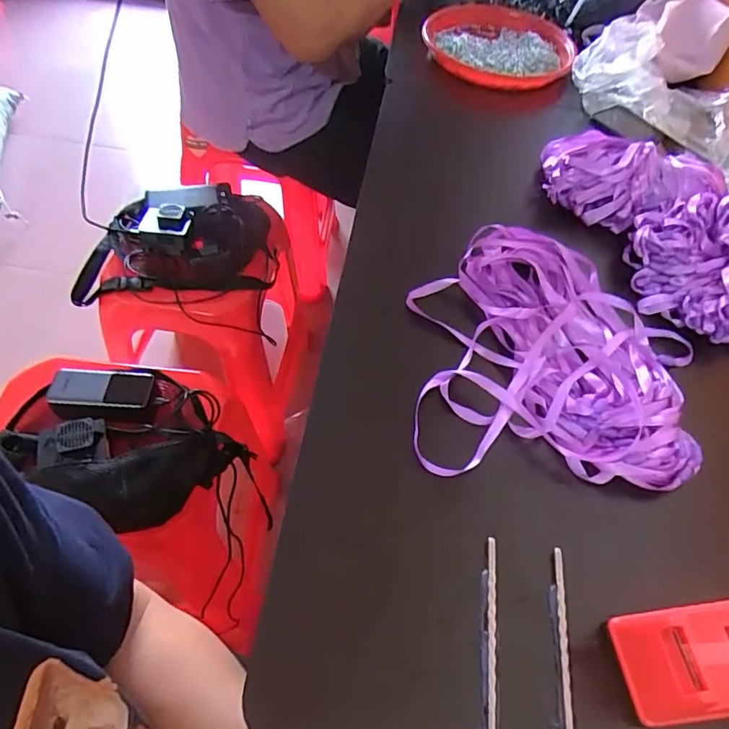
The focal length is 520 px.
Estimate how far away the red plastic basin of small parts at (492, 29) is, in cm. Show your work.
Endpoints: (421, 32), (573, 63)
Real span ≈ 25.2 cm
Apparent span = √((573 − 421)² + (63 − 32)²) = 155 px
Distance from the camera = focal length × real span ÷ apparent span = 520 × 25.2 ÷ 155 = 84.5 cm
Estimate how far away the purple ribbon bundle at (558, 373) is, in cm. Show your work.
Endpoints: (413, 448), (701, 449)
Real span ≈ 27.0 cm
Apparent span = √((701 − 413)² + (449 − 448)²) = 288 px
Distance from the camera = focal length × real span ÷ apparent span = 520 × 27.0 ÷ 288 = 48.8 cm
